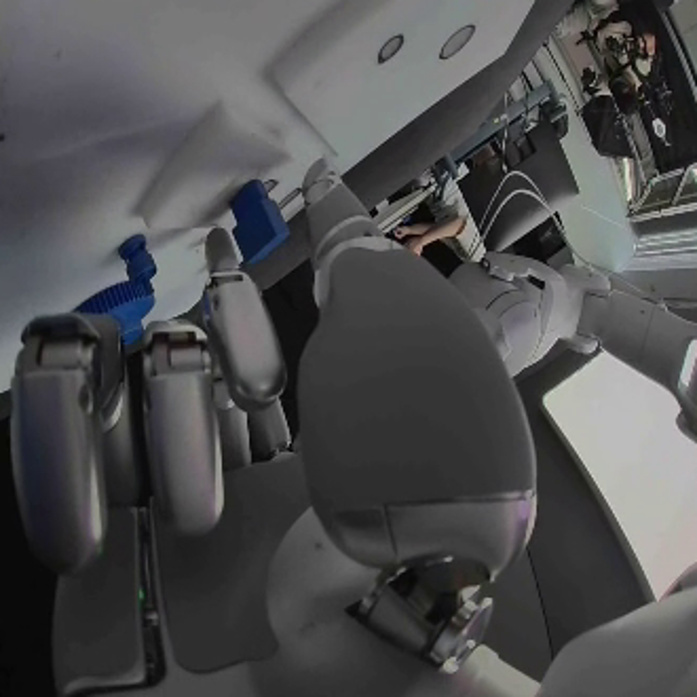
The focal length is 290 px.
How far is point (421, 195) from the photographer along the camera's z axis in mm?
1475

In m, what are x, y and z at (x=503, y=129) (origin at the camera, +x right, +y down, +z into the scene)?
(0.734, -0.736, 1.037)

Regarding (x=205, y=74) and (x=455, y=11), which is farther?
(x=455, y=11)

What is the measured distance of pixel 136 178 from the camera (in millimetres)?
67

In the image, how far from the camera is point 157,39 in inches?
1.36

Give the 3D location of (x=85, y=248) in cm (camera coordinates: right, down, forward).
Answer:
(-9.8, -2.7, 7.4)

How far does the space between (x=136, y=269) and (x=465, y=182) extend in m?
1.447

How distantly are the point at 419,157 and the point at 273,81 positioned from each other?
14.60 inches

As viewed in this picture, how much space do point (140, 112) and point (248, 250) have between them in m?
0.068

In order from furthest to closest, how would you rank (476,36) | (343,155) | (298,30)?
(343,155) → (476,36) → (298,30)

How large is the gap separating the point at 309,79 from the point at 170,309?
0.231 metres

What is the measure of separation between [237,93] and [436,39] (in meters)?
0.087

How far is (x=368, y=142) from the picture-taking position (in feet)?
0.573

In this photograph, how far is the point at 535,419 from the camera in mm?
2079

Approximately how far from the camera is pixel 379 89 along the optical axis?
0.109 m

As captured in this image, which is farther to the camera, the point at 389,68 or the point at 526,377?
the point at 526,377

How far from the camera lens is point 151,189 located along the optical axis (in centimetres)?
7.7

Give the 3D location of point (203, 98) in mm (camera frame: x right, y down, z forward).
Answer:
(-39, -56, 60)

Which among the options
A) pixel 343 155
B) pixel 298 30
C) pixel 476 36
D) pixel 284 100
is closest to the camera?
pixel 298 30

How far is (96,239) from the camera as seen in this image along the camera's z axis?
0.075 metres

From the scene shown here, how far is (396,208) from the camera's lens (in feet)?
5.001

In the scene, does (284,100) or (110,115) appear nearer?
(110,115)

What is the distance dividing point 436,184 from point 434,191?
5.8cm
